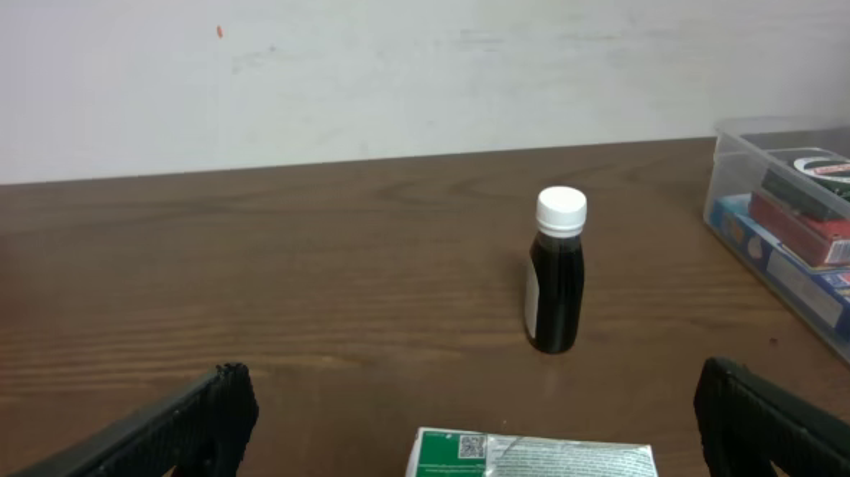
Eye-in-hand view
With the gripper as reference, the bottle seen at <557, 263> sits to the right.
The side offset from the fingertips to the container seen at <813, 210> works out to ten inches to the right.
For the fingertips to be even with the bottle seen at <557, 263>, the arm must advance seven inches.
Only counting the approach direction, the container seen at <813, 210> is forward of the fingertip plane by nine inches.
